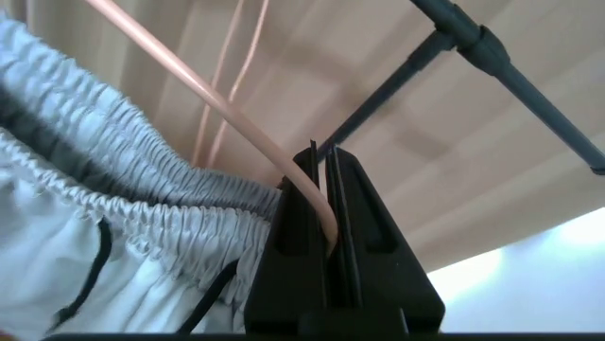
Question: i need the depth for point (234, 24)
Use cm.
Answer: 55.9 cm

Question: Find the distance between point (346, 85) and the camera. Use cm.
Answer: 63.8 cm

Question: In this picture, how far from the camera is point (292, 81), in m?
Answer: 0.638 m

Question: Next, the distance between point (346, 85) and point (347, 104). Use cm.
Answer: 4.7 cm

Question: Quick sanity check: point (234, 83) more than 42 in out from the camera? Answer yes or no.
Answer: No

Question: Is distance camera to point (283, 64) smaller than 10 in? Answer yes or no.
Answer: No

